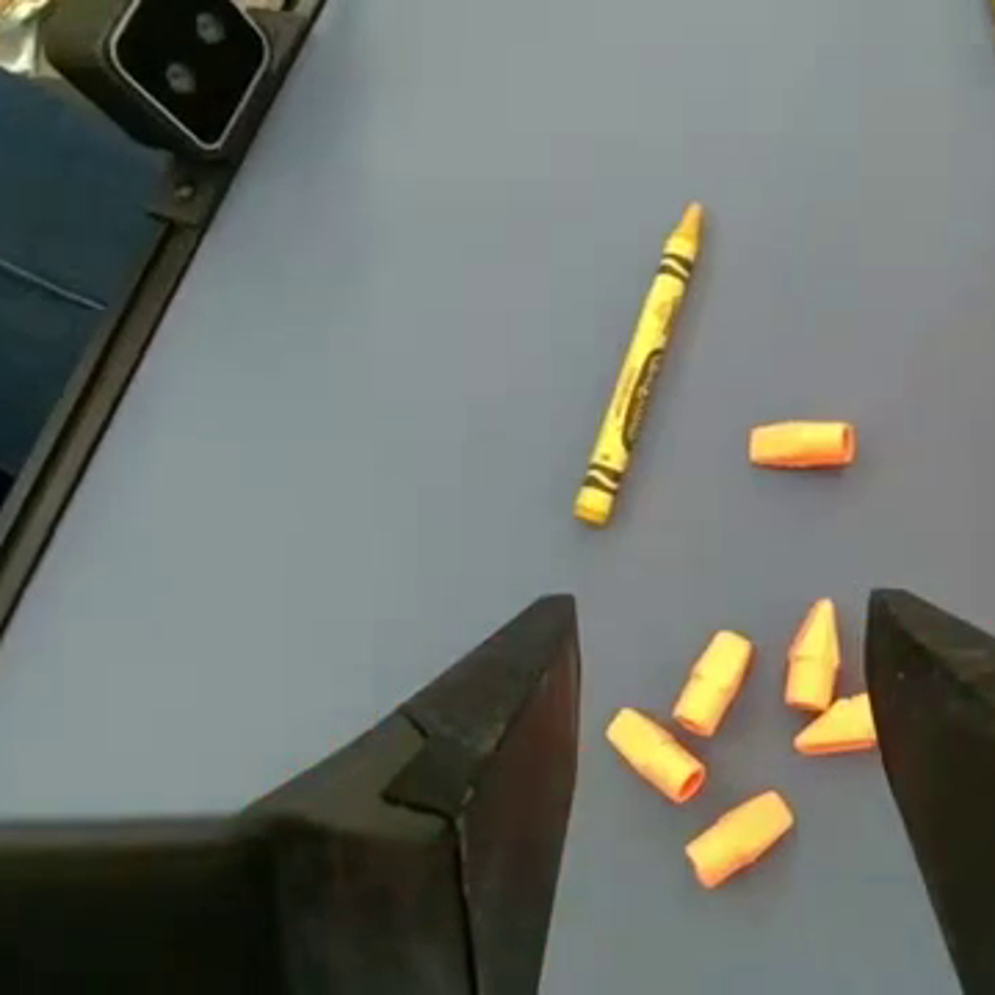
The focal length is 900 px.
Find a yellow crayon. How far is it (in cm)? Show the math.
Pixel: (639, 366)
Edges: (587, 524), (697, 206)
Size in the image = √((697 - 587)² + (524 - 206)²) = 336 px
True size ≈ 9.1 cm
Depth = focal length · true size / size in the image = 900 · 9.1 / 336 = 24.4 cm
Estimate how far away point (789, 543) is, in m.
0.218
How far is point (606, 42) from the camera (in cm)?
26.9
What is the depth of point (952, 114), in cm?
23.9
